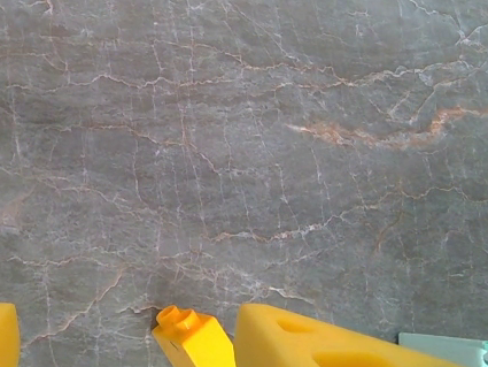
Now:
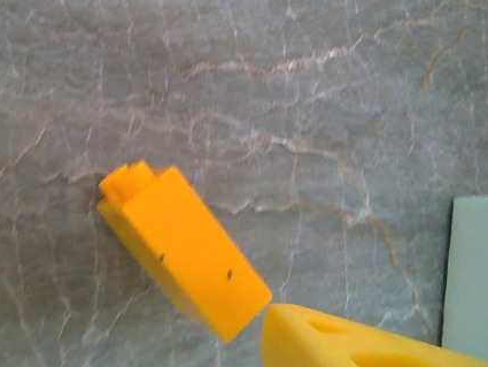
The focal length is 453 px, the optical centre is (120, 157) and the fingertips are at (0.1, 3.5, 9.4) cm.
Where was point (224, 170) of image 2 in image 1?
[237, 309]
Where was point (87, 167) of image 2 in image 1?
[146, 303]
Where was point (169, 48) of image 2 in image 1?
[203, 222]
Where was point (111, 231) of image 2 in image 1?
[161, 350]
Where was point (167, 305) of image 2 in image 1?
out of view
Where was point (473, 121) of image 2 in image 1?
[409, 279]
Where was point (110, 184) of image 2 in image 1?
[165, 319]
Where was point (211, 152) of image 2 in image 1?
[229, 295]
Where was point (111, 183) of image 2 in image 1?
[166, 319]
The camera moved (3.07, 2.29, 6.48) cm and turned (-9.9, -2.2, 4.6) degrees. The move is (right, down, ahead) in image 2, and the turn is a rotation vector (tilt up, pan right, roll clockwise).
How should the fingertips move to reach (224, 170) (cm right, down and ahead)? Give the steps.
Match in image 1: (237, 309)
Lens distortion: small
With the camera's turn undone = (237, 309) rotated by (9.9, 2.2, -4.6) degrees = (259, 217)
Shift in y = 217 − 170 = 47 px
Pixels from centre = 217 − 157 = 60 px
Depth = (focal length × move down − pixels from centre × move ahead) / shift = (453 × 2.29 − 60 × 6.48) / 47 = (1037.37 − 388.8) / 47 = 648.57 / 47 = 13.8 cm
Right of the camera = (x − centre x) × depth / focal length = (224 − 120) × 13.8 / 453 = 3.2 cm
Down from the camera = (y − centre y) × depth / focal length = (170 − 157) × 13.8 / 453 = 0.4 cm
Offset = (right, down, depth) − fingertips = (3.2, 0.4, 13.8) − (0.1, 3.5, 9.4) = (3.1, -3.1, 4.4) cm
Would the fingertips close on that exact spot? no
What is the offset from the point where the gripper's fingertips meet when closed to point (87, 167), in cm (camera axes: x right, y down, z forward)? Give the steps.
Match in image 1: (146, 303)
Lens distortion: small
With the camera's turn undone = (146, 303) rotated by (9.9, 2.2, -4.6) degrees = (170, 218)
Shift in x = 170 − 87 = 83 px
Pixels from centre = 170 − 120 = 50 px
Depth = (focal length × move right − pixels from centre × move ahead) / shift = (453 × 3.07 − 50 × 6.48) / 83 = (1390.71 − 324) / 83 = 1066.71 / 83 = 12.9 cm
Right of the camera = (x − centre x) × depth / focal length = (87 − 120) × 12.9 / 453 = -0.9 cm
Down from the camera = (y − centre y) × depth / focal length = (167 − 157) × 12.9 / 453 = 0.3 cm
Offset = (right, down, depth) − fingertips = (-0.9, 0.3, 12.9) − (0.1, 3.5, 9.4) = (-1.0, -3.2, 3.5) cm
Would the fingertips close on that exact spot? no
